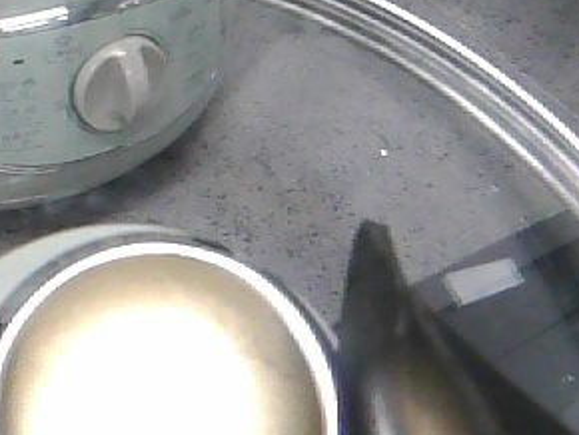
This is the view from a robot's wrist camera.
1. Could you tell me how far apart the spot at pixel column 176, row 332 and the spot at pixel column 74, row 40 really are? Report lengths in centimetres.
About 24.4 centimeters
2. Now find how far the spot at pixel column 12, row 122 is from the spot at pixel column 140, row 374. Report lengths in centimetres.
About 26.0 centimeters
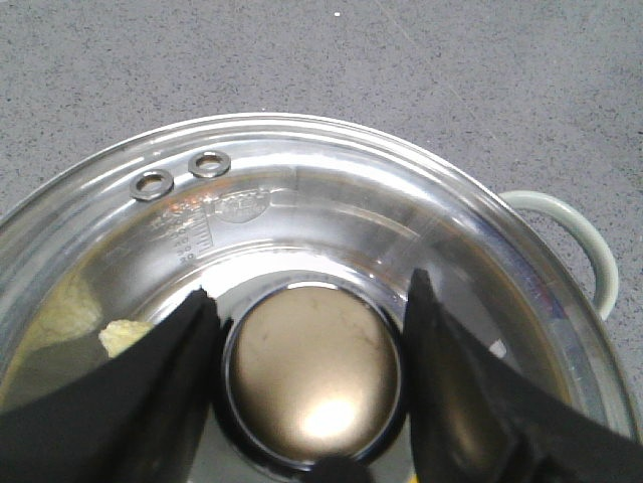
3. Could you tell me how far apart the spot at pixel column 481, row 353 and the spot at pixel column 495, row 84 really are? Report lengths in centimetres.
About 40.7 centimeters
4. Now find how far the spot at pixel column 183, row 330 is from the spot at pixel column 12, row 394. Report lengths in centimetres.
About 12.8 centimeters
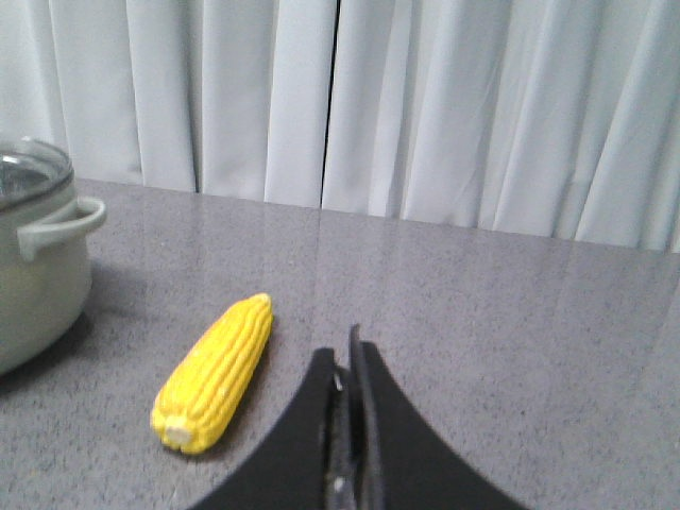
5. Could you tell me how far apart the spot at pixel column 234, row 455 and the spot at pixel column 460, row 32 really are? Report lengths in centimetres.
About 58.5 centimeters
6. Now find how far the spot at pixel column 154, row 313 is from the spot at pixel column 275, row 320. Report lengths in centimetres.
About 11.4 centimeters
